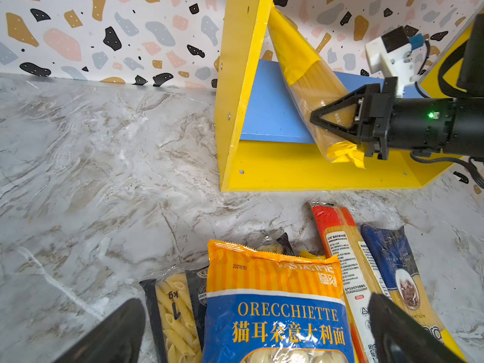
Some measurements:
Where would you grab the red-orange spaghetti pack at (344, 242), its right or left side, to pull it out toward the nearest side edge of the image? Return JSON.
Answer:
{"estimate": "right"}
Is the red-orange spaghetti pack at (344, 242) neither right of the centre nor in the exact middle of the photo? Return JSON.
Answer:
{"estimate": "no"}
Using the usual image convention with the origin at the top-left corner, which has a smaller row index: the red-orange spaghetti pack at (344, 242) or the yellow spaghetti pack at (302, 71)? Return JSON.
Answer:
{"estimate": "the yellow spaghetti pack"}
